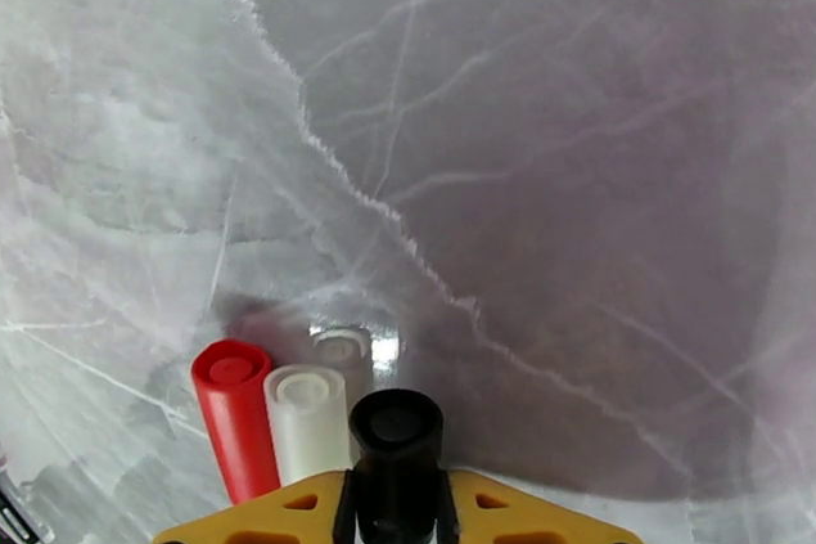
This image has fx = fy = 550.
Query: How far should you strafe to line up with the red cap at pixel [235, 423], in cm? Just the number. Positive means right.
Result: -3.3
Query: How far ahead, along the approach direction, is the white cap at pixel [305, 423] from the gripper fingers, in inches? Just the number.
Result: 0.3
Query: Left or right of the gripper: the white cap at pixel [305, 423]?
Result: left
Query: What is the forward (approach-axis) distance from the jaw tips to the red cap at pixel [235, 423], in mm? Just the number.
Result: 11
